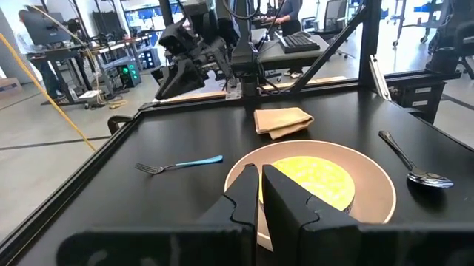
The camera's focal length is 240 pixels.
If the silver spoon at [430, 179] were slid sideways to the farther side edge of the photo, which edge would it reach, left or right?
Left
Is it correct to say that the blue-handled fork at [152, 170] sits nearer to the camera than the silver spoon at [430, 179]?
No
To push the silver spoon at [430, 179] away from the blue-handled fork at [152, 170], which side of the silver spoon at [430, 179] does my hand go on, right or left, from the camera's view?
Left
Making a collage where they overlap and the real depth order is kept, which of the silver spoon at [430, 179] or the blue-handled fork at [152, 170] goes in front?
The silver spoon
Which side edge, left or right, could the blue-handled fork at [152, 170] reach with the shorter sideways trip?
Left
